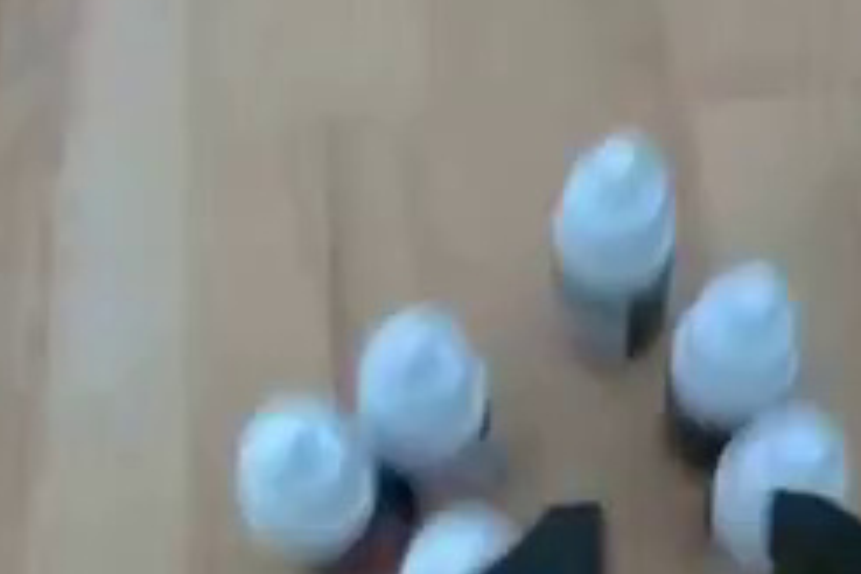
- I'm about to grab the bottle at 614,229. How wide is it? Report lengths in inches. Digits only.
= 0.7
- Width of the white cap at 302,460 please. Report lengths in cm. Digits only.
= 1.7
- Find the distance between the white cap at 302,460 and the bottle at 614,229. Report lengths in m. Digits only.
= 0.053
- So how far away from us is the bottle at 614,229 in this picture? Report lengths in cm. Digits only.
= 15.9
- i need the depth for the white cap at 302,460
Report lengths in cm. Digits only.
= 14.1
